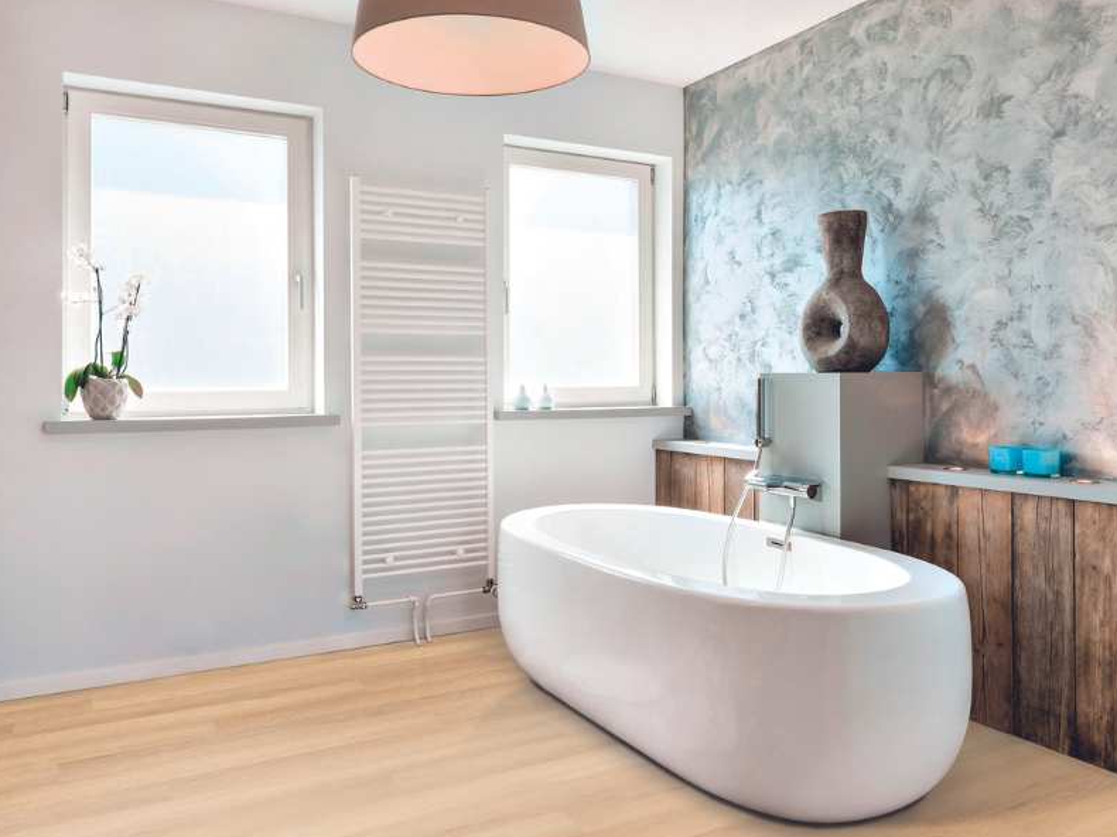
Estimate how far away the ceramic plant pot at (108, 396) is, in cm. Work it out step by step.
Edge pixels: (80, 394), (130, 394)
True size ~ 17.0 cm
Size in the image = 130 - 80 = 50 px
Focal length ~ 900 px
Distance from the camera = focal length * true size / size in the image = 900 * 17.0 / 50 = 306.0 cm
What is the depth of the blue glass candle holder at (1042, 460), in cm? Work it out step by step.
Edge pixels: (1021, 462), (1063, 462)
True size ~ 12.0 cm
Size in the image = 1063 - 1021 = 42 px
Distance from the camera = focal length * true size / size in the image = 900 * 12.0 / 42 = 257.1 cm
